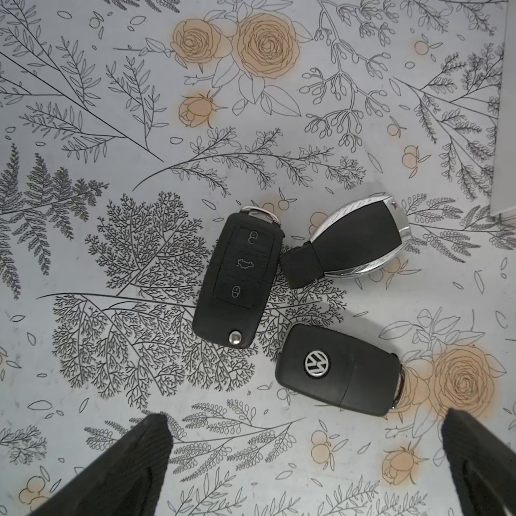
The length of the VW key at pixel [338, 369] is about 6.6 centimeters.
Seen from the camera, the VW key at pixel [338, 369] lies at a depth of 14.6 centimeters.
